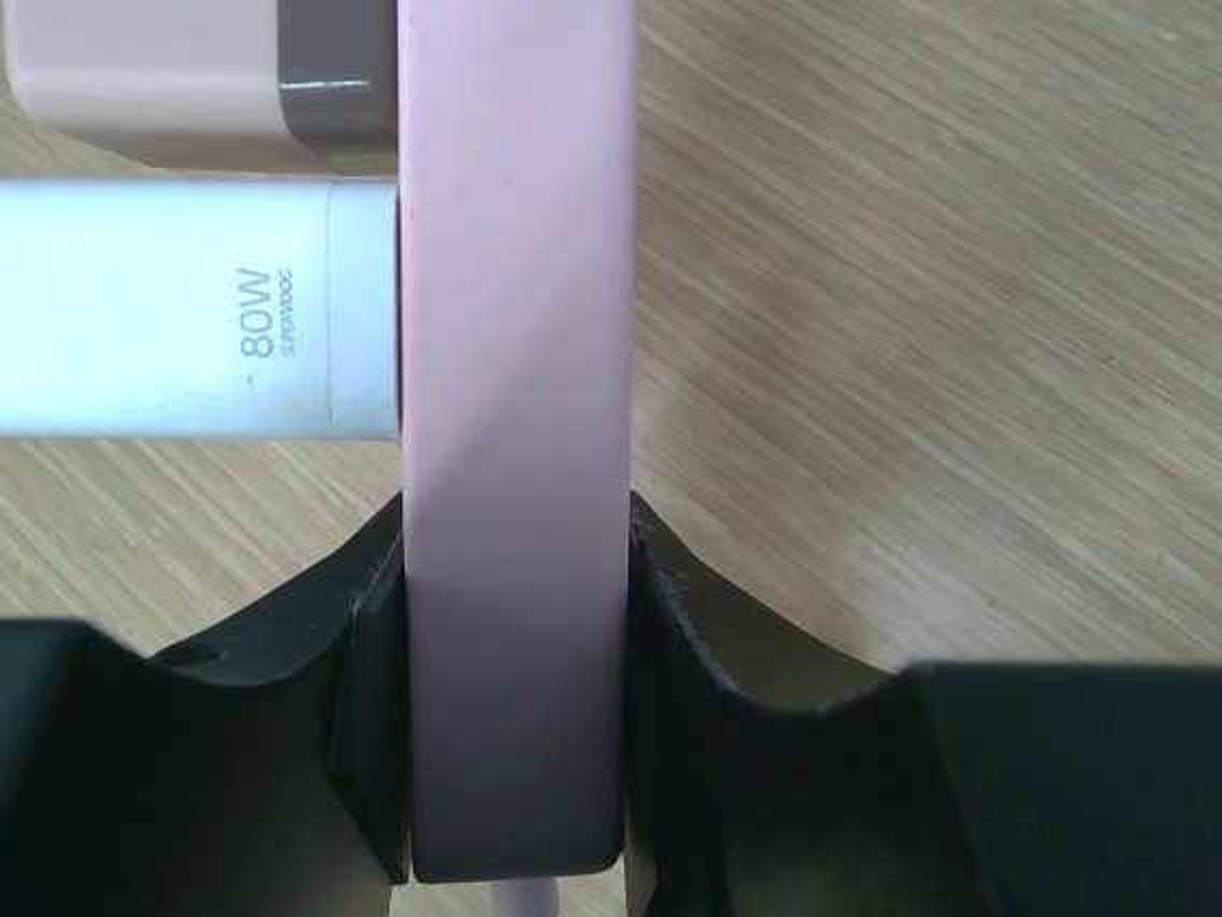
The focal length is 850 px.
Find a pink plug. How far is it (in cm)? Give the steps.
Location: (190, 24)
Edges: (5, 31), (394, 31)
Apparent size = 394 - 5 = 389 px
True size: about 4.3 cm
Depth = focal length * true size / apparent size = 850 * 4.3 / 389 = 9.4 cm
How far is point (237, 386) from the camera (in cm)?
9.4
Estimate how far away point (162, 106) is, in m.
0.093
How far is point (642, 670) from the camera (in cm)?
9.7
